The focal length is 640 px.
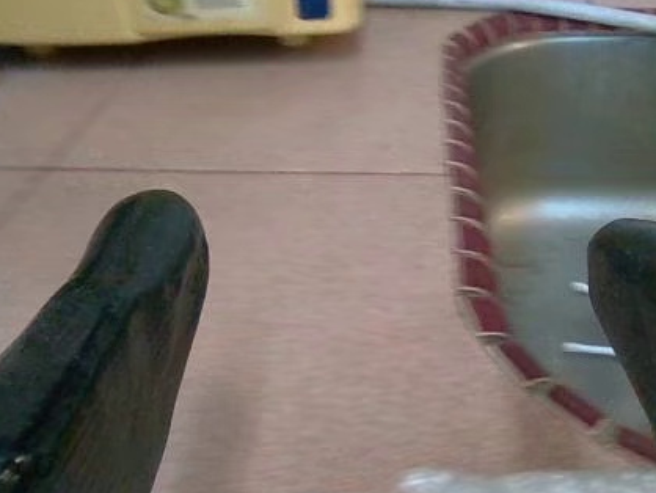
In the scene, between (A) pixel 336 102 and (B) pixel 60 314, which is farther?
(A) pixel 336 102

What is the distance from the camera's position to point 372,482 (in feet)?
0.519

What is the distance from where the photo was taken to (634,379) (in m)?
0.090

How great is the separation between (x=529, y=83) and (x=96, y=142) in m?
0.271

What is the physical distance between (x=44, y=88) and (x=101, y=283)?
31.5 cm

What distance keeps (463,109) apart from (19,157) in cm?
21.2

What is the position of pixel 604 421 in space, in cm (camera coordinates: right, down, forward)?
(7.5, 4.7, 16.7)

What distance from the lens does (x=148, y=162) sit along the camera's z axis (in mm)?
283

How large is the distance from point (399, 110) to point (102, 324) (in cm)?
25.9

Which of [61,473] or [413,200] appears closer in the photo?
[61,473]

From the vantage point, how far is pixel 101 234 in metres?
0.089

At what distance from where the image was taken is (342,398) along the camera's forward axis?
0.180 meters

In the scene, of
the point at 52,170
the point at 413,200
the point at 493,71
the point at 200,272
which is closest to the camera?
the point at 200,272

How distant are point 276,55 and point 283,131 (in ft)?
0.290

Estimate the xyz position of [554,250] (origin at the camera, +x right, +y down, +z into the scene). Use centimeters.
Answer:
(16.4, 0.3, 44.6)

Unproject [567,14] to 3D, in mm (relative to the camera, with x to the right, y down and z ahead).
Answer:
(156, -151, 394)

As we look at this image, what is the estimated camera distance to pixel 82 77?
1.171 feet

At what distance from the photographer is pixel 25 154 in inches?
11.62

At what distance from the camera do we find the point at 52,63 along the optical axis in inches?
14.68

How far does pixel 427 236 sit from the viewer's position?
23.3 cm

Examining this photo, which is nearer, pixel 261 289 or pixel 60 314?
pixel 60 314

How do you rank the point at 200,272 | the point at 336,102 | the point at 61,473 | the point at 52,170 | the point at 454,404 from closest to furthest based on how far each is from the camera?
the point at 61,473
the point at 200,272
the point at 454,404
the point at 52,170
the point at 336,102

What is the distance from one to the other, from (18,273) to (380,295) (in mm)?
128
